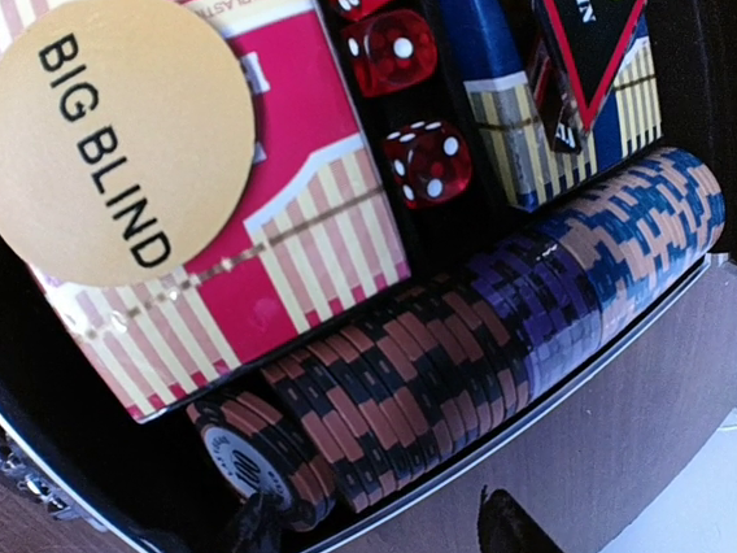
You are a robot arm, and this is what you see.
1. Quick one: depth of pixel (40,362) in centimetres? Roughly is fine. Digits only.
6
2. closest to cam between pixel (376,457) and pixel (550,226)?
pixel (376,457)
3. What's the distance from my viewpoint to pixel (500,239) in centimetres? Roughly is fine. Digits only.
10
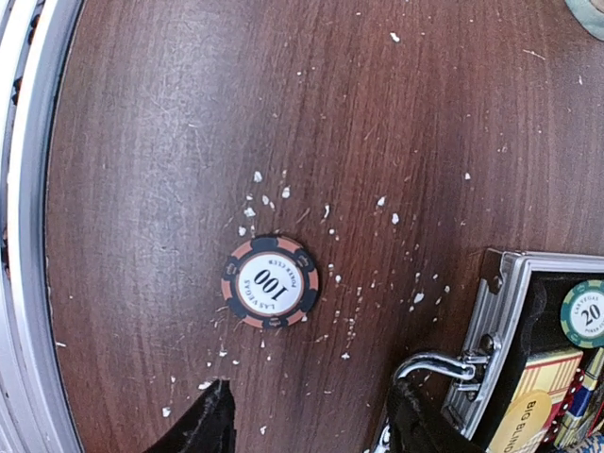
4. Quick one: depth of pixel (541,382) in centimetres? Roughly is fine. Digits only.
13
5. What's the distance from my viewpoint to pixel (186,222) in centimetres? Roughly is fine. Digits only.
13
